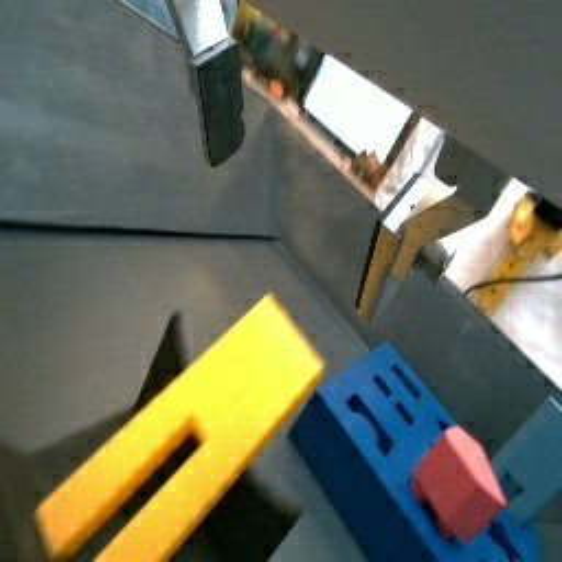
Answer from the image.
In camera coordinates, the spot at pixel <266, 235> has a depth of 62.8 centimeters.
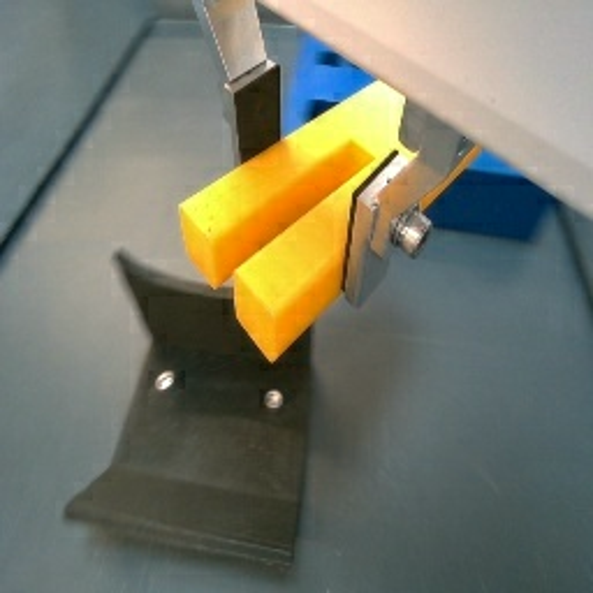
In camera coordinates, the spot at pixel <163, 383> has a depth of 24.4 centimeters.
